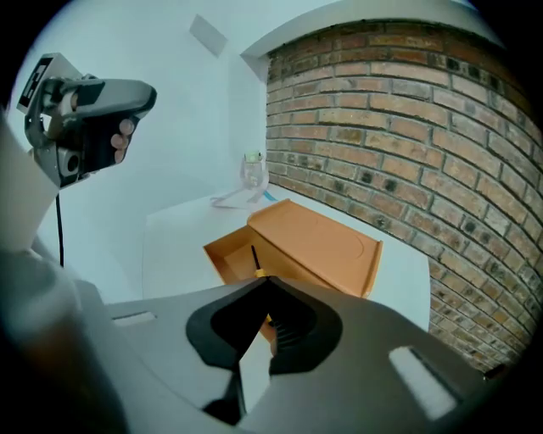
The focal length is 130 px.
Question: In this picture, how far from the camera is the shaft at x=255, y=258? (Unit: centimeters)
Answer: Estimated at 25.7 centimeters.

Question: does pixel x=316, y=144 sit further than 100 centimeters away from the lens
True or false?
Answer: False

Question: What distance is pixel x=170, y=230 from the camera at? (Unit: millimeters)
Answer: Pixel x=170, y=230 sits about 333 millimeters away.

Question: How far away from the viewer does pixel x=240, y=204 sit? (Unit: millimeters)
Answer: 481 millimeters from the camera.

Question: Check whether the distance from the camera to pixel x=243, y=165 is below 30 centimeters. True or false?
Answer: False

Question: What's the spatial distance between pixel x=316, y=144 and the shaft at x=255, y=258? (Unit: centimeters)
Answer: It comes to 45.2 centimeters.

